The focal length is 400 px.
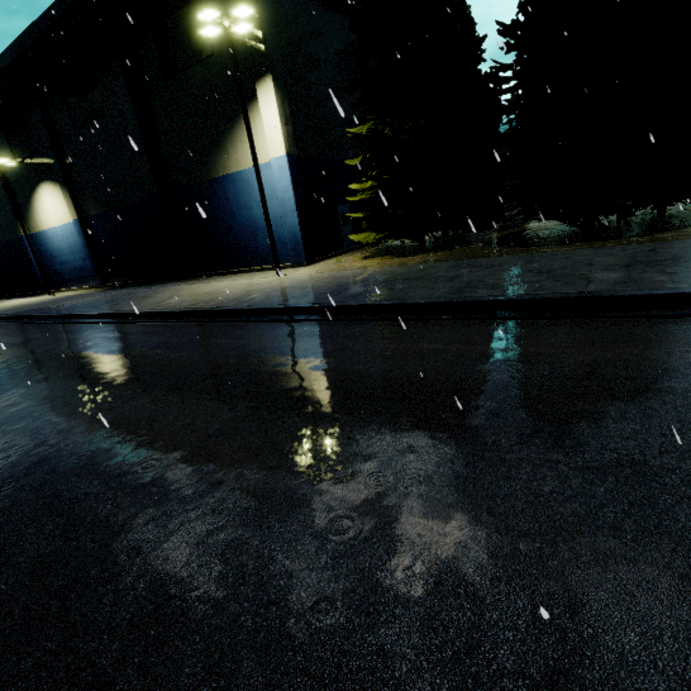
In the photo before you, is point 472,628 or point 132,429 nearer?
point 472,628

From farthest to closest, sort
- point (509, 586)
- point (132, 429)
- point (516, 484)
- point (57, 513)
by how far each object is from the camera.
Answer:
point (132, 429) → point (57, 513) → point (516, 484) → point (509, 586)

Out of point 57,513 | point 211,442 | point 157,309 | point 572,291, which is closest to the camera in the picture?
point 57,513

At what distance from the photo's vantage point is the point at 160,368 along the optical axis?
7.97m

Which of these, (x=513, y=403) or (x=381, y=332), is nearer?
(x=513, y=403)

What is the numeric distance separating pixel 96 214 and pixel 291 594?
111 feet

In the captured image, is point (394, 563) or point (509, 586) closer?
point (509, 586)

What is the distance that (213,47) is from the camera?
65.0 ft

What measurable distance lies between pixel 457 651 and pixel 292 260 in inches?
795

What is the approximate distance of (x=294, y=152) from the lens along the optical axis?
19803mm

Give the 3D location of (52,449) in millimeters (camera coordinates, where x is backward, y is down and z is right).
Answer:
(-5185, 1394, -3905)

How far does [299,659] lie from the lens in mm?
2171

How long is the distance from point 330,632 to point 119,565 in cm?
184

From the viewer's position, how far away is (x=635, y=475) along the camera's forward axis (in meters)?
3.19

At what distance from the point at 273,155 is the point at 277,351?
592 inches

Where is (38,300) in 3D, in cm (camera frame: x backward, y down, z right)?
(-2729, -308, -2125)

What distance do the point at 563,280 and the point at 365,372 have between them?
5031 millimetres

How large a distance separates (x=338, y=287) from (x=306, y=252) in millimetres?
9464

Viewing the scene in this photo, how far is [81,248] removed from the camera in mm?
31748

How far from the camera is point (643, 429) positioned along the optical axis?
373cm

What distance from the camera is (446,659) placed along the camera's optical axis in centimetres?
208

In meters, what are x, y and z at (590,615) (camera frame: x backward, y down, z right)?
(-2.20, 1.47, 1.33)

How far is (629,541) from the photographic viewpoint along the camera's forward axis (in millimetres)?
2625
